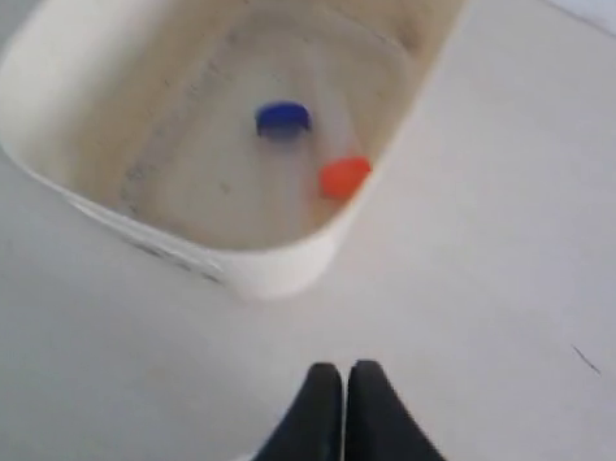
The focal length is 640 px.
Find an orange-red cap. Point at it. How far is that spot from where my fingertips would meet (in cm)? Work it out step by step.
Where the fingertips would meet: at (347, 409), depth: about 12.0 cm
Orange-red cap: at (342, 174), depth: about 40.5 cm
Ahead = object depth - fingertip depth = 40.5 - 12.0 = 28.5 cm
Right of the fingertips: about -0.4 cm
Down from the fingertips: about -7.3 cm
Total distance = sqrt(ahead^2 + right^2 + down^2) = sqrt(28.5^2 + (-0.4)^2 + (-7.3)^2) = 29.4 cm
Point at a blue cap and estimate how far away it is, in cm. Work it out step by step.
Location: (283, 117)
Edge pixels: (255, 121), (311, 121)
Apparent span = 311 - 255 = 56 px
True span: about 3.8 cm
Distance = focal length * true span / apparent span = 640 * 3.8 / 56 = 43.4 cm
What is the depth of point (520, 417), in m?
0.386
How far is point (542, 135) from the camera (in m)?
0.455
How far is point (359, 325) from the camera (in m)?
0.398
